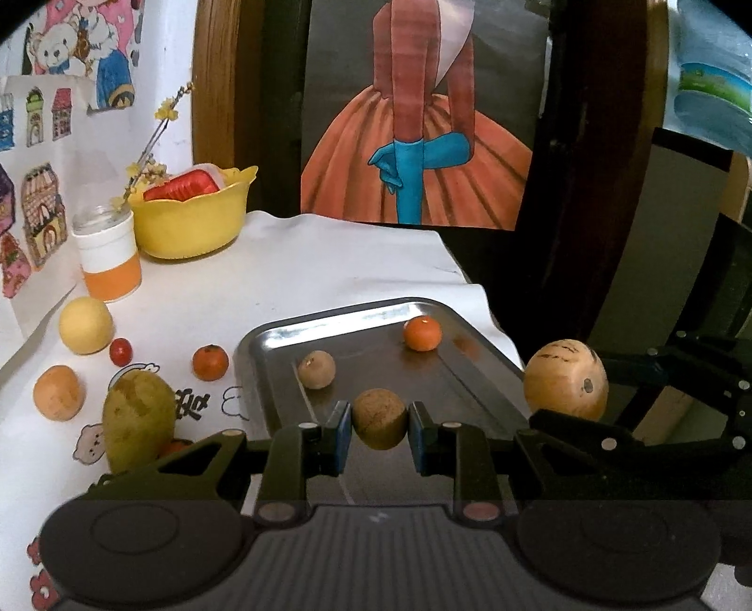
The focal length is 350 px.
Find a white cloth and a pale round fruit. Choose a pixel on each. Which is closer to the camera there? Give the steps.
White cloth: pixel (329, 263), depth ≈ 44.6 cm
Pale round fruit: pixel (316, 369), depth ≈ 24.9 cm
Comparison: 24.9 < 44.6
Closer to the camera: pale round fruit
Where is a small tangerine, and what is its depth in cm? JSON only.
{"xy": [210, 362], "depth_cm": 24.8}
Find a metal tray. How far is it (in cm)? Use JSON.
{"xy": [263, 339], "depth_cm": 29.2}
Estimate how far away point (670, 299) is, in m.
0.53
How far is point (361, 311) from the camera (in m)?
0.33
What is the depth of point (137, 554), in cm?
3.7
